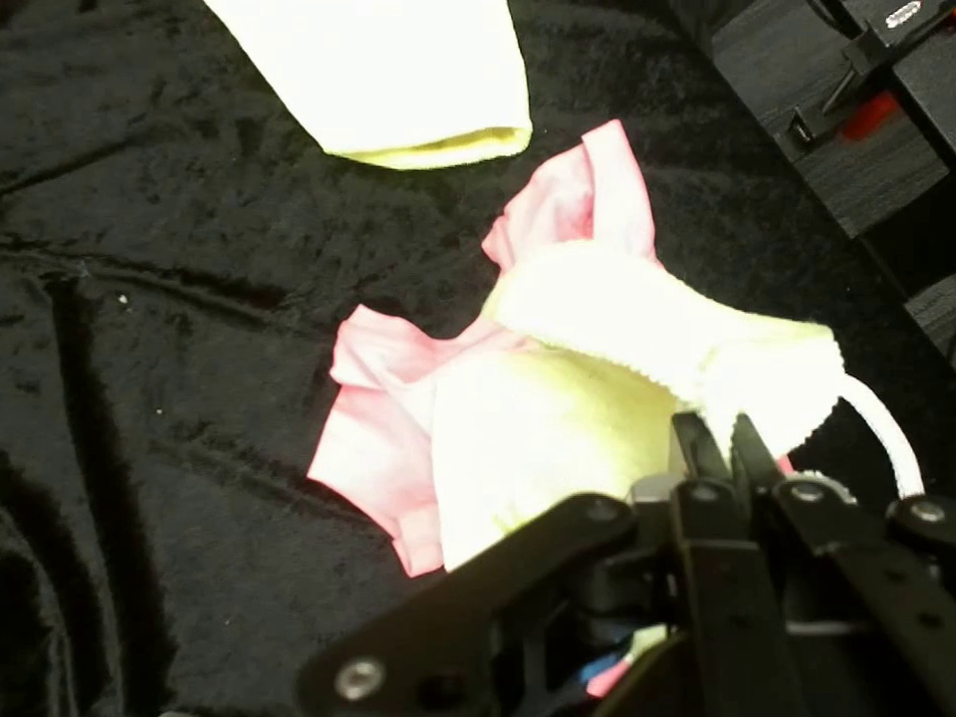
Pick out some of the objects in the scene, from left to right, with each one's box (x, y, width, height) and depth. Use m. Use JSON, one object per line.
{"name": "yellow cloth", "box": [206, 0, 326, 169], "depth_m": 0.448}
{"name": "pink cloth", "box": [309, 120, 347, 456], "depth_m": 0.438}
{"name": "white rope", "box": [840, 375, 85, 123], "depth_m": 0.431}

